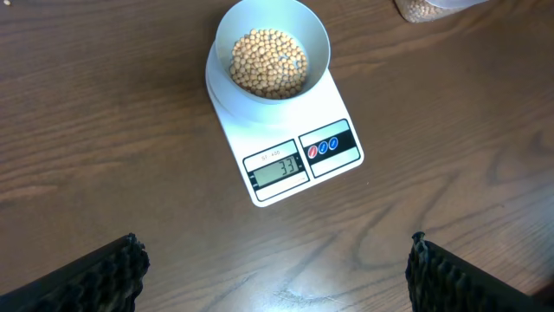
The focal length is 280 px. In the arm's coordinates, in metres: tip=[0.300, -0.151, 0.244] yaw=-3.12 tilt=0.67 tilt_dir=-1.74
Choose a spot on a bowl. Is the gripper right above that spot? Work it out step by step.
Bowl: at (283, 16)
Going straight down, the gripper lands at: (247, 223)
Gap right in the picture ≈ 0.031 m
Gap up in the picture ≈ 0.232 m
Picture right, in the arm's axes = (cos(yaw), sin(yaw)) = (cos(-3.12), sin(-3.12)) = (-1.000, -0.022)
Picture up, in the arm's axes = (-sin(yaw), cos(yaw)) = (0.022, -1.000)
Move = gap right × picture right + gap up × picture up = 0.031 × (-1.000, -0.022) + 0.232 × (0.022, -1.000) = (-0.026, -0.233) m
Goal = tip + move = (0.300, -0.151) + (-0.026, -0.233) = (0.274, -0.384) m
Length of the move = √((-0.026)² + (-0.233)²) = 0.234 m
Lined up (within 0.02 m)? 0.234 ≥ 0.02, so no
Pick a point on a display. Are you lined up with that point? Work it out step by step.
Display: at (283, 167)
Going straight down, the gripper lands at: (247, 223)
Gap right in the picture ≈ 0.040 m
Gap up in the picture ≈ 0.067 m
Picture right, in the arm's axes = (cos(yaw), sin(yaw)) = (cos(-3.12), sin(-3.12)) = (-1.000, -0.022)
Picture up, in the arm's axes = (-sin(yaw), cos(yaw)) = (0.022, -1.000)
Move = gap right × picture right + gap up × picture up = 0.040 × (-1.000, -0.022) + 0.067 × (0.022, -1.000) = (-0.039, -0.068) m
Goal = tip + move = (0.300, -0.151) + (-0.039, -0.068) = (0.261, -0.219) m
Length of the move = √((-0.039)² + (-0.068)²) = 0.078 m
Lined up (within 0.02 m)? 0.078 ≥ 0.02, so no
